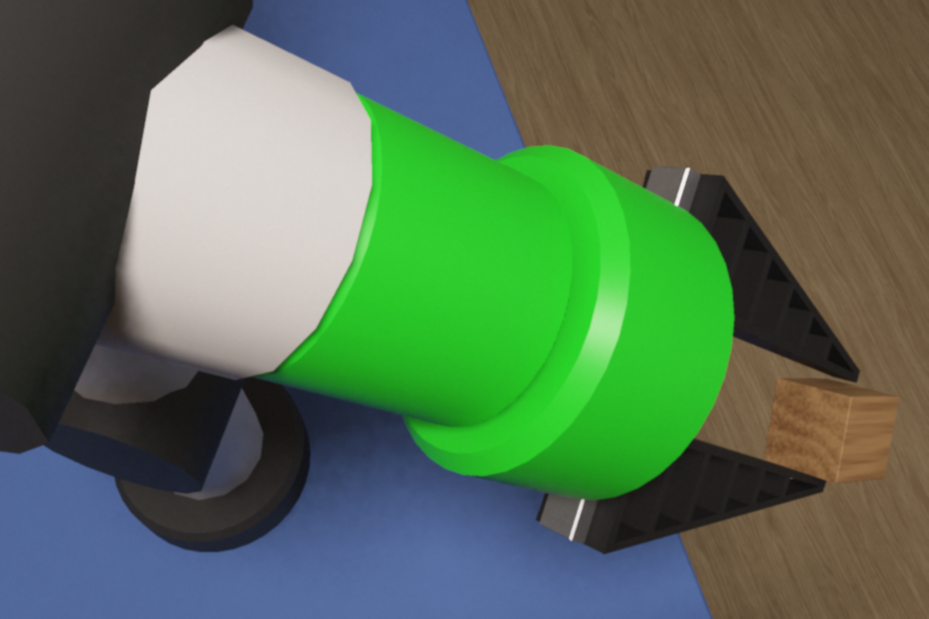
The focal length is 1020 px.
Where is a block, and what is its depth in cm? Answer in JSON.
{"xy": [830, 429], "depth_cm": 32.9}
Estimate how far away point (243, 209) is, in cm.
17.1
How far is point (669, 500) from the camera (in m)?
0.295
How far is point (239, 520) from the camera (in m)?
0.575
